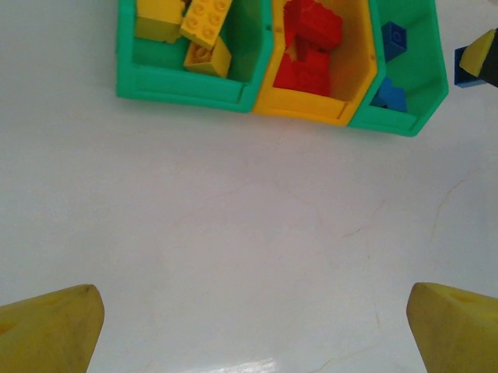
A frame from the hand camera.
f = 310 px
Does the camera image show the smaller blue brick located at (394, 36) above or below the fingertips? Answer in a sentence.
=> The smaller blue brick located at (394, 36) appears above the fingertips in the camera image.
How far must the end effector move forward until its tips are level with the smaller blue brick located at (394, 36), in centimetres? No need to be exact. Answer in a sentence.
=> That'd be 38cm.
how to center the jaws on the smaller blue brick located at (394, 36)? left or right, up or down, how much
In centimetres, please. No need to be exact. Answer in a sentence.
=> Slide 19cm right and 8cm up.
